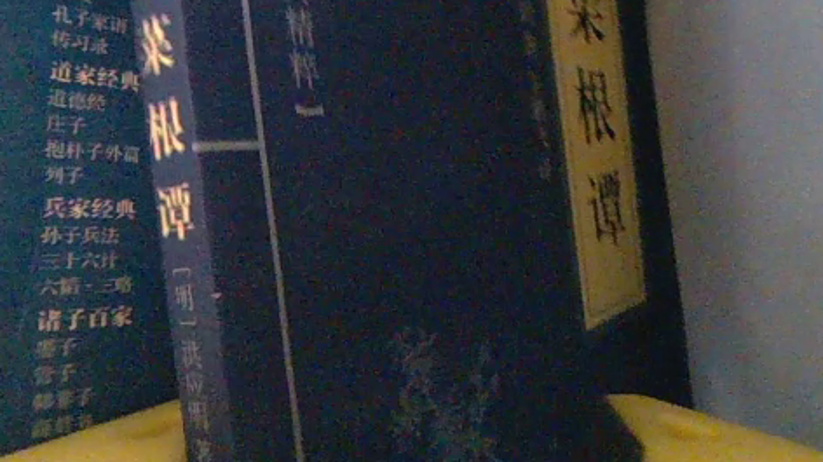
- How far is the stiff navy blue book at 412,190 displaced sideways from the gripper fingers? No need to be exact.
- 1mm to the left
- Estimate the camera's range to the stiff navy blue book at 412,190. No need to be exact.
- 80mm
